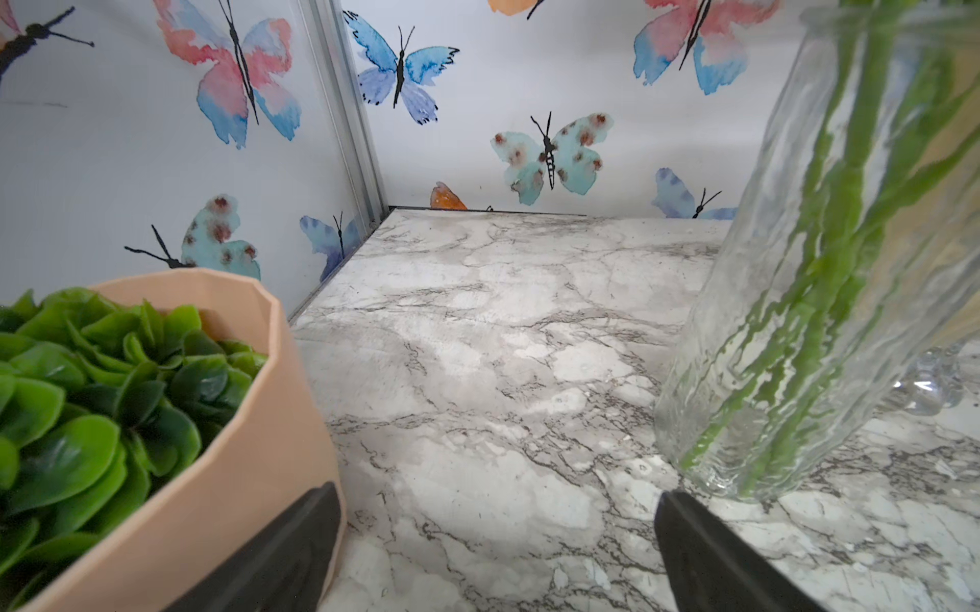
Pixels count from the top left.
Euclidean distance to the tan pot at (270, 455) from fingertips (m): 0.07
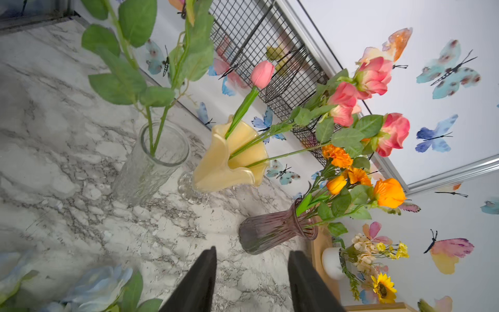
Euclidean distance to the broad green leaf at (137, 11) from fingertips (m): 0.21
